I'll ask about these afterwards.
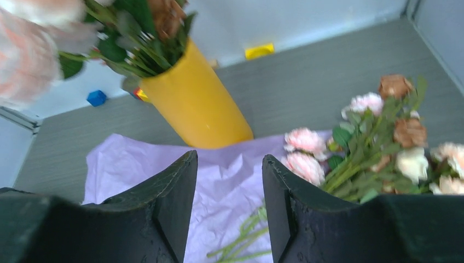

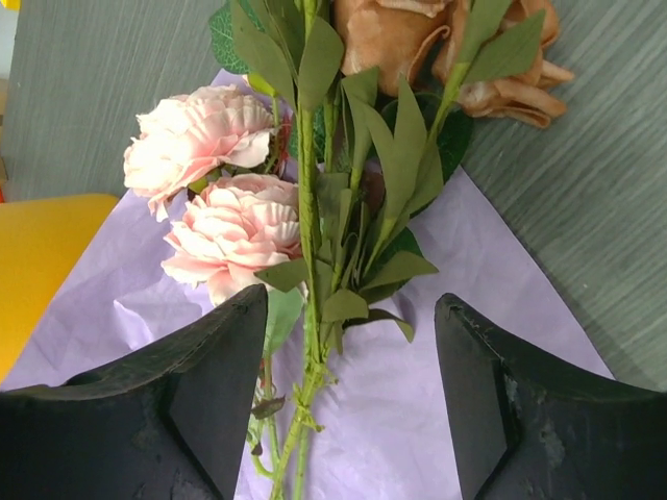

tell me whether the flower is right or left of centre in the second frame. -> left
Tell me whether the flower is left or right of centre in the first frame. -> right
